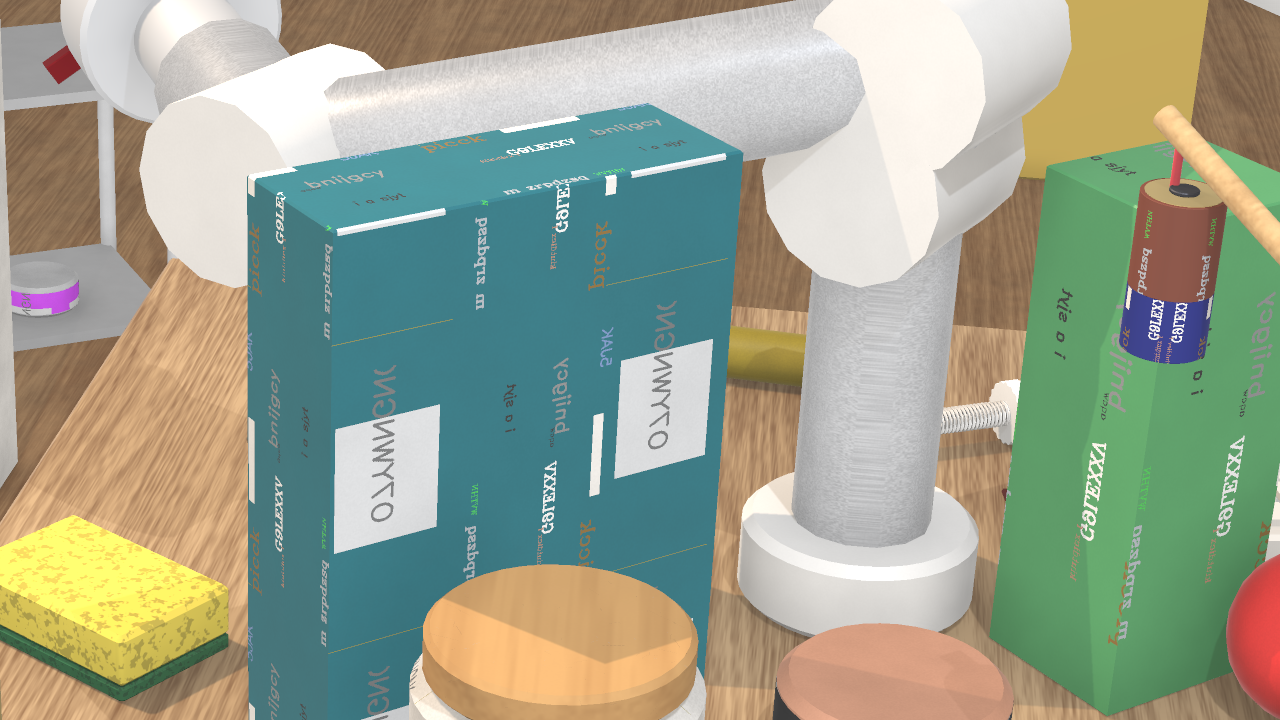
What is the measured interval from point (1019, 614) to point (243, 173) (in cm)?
34.2

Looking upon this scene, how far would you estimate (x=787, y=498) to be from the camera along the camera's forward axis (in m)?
1.13

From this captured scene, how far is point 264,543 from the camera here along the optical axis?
2.980ft

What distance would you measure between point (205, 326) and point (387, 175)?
0.48m

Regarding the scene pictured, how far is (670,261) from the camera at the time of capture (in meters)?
0.91

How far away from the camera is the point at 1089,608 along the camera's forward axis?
41.29 inches

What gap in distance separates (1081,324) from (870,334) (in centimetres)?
8.1

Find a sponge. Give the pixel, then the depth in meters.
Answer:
(107, 608), 1.032 meters

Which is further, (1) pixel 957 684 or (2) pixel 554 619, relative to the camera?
(1) pixel 957 684

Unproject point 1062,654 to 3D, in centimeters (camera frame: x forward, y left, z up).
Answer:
(106.7, -16.1, -11.2)

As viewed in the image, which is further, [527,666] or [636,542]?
[636,542]

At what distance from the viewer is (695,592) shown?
0.97 meters

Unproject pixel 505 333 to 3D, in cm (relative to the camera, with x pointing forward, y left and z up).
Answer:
(88.0, 4.2, 0.8)

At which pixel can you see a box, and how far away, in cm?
[1136,449], 101.0 cm

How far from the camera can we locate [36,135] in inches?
142.36

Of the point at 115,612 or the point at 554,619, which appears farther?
the point at 115,612

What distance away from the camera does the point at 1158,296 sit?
829 mm

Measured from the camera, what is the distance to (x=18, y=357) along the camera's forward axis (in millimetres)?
2994
